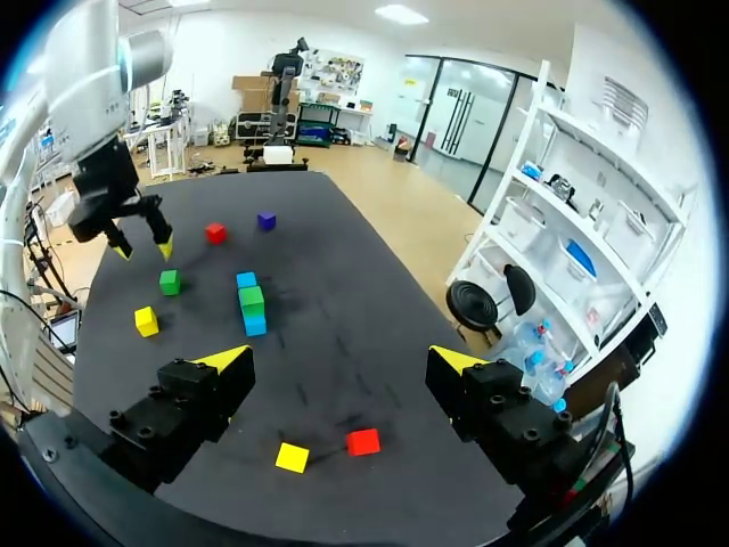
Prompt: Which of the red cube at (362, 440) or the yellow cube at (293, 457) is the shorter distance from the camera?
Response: The yellow cube.

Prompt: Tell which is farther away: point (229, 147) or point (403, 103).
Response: Point (403, 103).

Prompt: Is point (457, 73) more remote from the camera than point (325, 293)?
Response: Yes.

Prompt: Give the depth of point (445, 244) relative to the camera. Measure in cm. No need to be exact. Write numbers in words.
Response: Two hundred ten centimetres.

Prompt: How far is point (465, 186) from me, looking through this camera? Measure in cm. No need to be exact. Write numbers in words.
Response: Three hundred four centimetres.

